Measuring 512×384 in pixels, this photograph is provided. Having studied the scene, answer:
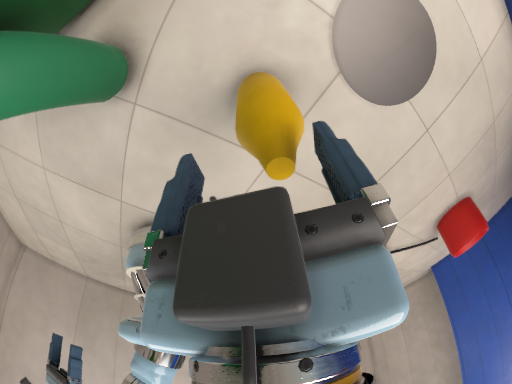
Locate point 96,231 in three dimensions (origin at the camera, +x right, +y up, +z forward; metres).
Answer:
(-0.601, -0.149, 0.583)

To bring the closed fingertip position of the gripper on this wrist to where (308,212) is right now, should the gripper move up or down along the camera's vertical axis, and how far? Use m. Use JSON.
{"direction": "down", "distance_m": 0.040}

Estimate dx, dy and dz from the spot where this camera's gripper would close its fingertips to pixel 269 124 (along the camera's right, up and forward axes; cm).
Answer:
(1.3, 2.7, 1.5)

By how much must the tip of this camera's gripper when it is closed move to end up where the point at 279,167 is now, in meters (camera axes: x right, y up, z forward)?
(0.020, -0.013, 0.004)

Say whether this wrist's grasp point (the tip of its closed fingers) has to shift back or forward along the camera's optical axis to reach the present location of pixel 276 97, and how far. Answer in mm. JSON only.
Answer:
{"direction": "forward", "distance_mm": 28}

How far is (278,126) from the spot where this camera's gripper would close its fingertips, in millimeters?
36

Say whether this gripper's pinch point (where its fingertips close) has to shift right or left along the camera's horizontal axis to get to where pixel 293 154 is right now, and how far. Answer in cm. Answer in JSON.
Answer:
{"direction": "right", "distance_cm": 3.2}

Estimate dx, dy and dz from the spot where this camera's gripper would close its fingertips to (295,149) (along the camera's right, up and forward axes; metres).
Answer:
(0.035, 0.005, 0.014)

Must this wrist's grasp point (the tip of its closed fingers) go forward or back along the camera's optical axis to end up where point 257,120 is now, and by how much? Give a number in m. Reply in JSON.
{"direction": "forward", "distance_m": 0.022}

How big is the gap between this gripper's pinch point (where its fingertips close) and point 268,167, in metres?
0.017

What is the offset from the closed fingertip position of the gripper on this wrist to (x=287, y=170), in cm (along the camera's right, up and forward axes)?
(2.7, -1.5, 0.6)

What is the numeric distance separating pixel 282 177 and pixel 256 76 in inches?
7.06

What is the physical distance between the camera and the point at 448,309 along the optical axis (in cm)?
102.8

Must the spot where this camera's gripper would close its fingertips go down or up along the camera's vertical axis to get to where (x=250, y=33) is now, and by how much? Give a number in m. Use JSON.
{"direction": "up", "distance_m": 0.212}

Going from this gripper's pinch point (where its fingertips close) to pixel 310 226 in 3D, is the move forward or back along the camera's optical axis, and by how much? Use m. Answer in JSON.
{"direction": "back", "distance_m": 0.086}

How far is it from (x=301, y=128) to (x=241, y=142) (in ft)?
0.209

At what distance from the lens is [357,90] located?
1.019 ft

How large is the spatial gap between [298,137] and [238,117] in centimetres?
6.4

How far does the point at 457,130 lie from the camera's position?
1.178 feet

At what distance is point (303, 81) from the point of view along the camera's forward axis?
0.305 m
